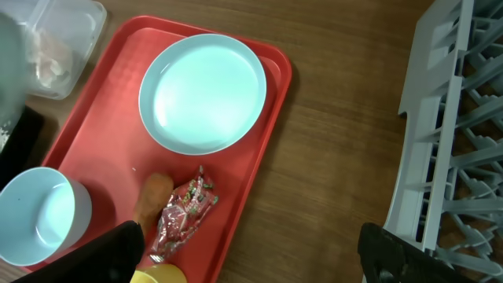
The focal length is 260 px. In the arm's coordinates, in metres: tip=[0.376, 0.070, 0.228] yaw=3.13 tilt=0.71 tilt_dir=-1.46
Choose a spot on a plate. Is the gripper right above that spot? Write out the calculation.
Plate: pixel (203, 89)
Spot straight below the gripper: (268, 219)
Gap right in the image ≈ -0.094 m
Gap up in the image ≈ 0.184 m
Image right, in the arm's axes = (cos(yaw), sin(yaw)) = (cos(3.13), sin(3.13)) = (-1.000, 0.012)
Image up, in the arm's axes = (-sin(yaw), cos(yaw)) = (-0.012, -1.000)
Move = gap right × image right + gap up × image up = -0.094 × (-1.000, 0.012) + 0.184 × (-0.012, -1.000) = (0.092, -0.185) m
New position = tip + move = (0.376, 0.070) + (0.092, -0.185) = (0.468, -0.115) m
Length of the move = √(0.092² + (-0.185)²) = 0.207 m
Lined up (within 0.02 m)? 0.207 ≥ 0.02, so no
